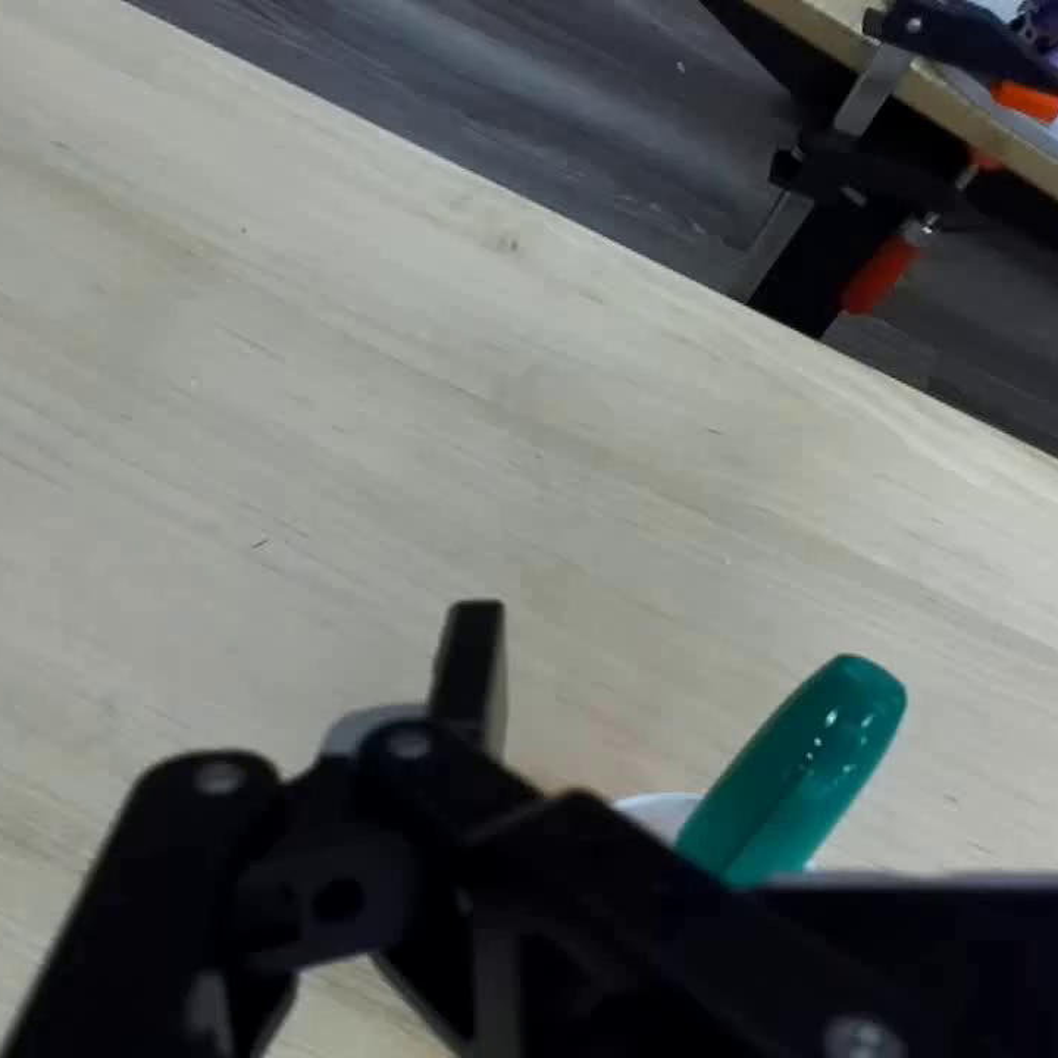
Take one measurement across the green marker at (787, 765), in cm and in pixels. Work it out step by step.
Actual size ≈ 1.9 cm
Endpoints: (752, 739), (846, 807)
Apparent size = √((846 − 752)² + (807 − 739)²) = 116 px
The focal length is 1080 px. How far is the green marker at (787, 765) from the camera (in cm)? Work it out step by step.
Distance = focal length × actual size / apparent size = 1080 × 1.9 / 116 = 17.7 cm
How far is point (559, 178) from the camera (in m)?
1.476
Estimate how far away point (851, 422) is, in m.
0.347
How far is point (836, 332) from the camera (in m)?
1.510
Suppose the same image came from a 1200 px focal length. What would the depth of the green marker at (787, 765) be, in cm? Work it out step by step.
Distance = focal length × actual size / apparent size = 1200 × 1.9 / 116 = 19.7 cm
